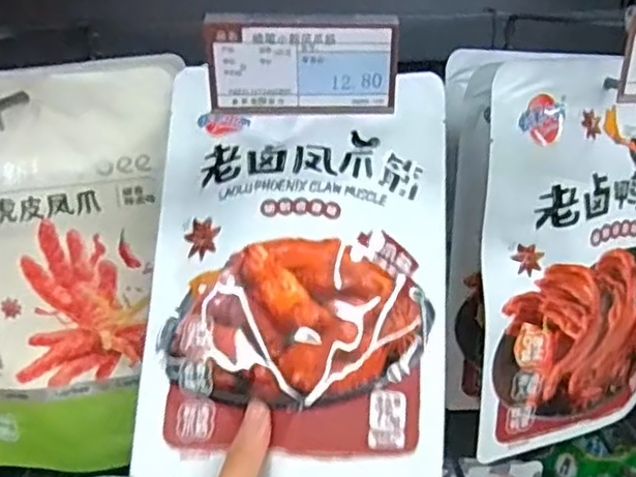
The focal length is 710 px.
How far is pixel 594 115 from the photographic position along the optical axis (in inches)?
16.20

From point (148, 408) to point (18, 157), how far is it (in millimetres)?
173

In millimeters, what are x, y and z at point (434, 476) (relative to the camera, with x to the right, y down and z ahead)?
(59, 121, 355)

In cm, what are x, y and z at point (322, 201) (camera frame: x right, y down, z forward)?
(0.3, -2.0, 38.1)

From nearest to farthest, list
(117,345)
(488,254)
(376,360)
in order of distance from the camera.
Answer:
(376,360) < (488,254) < (117,345)

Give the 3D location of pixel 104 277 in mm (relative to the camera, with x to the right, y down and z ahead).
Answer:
(-130, 24, 450)

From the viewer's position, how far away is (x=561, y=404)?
448mm

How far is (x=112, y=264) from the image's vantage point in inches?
17.76

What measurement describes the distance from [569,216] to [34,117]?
1.049 feet

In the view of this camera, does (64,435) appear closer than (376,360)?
No

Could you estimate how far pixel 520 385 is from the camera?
1.414 feet

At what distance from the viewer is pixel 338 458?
1.126 feet

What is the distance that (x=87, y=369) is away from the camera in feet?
1.499

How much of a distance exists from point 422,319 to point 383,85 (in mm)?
130

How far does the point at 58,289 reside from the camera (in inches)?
17.44

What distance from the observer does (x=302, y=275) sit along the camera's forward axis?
0.367m

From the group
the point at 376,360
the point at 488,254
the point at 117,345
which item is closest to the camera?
the point at 376,360

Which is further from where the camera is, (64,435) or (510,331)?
(64,435)

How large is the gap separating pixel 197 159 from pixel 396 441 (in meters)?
0.190

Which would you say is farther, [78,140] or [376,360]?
[78,140]

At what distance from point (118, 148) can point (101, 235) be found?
2.14 inches

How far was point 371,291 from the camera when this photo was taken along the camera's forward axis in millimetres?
369

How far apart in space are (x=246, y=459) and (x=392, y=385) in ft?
0.262
